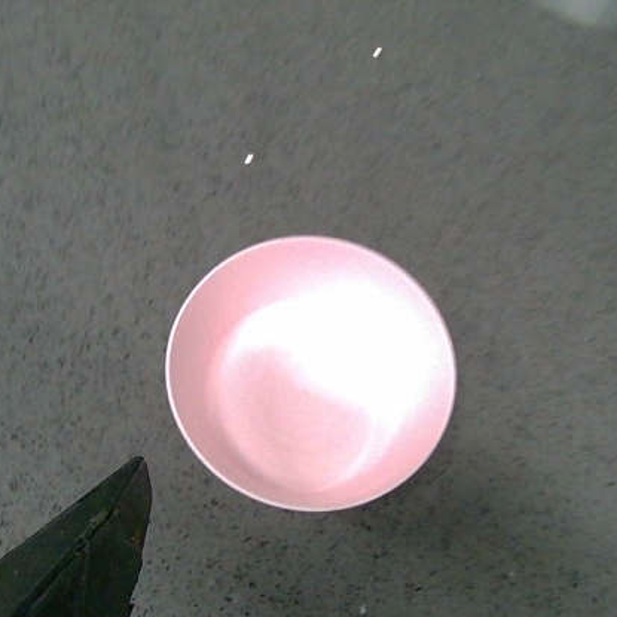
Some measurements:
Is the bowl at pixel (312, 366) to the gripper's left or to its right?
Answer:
Looks like left.
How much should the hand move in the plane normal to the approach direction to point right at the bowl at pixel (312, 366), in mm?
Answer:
Move 19mm to the left and 88mm down.
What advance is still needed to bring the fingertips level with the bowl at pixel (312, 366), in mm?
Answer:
171mm more.
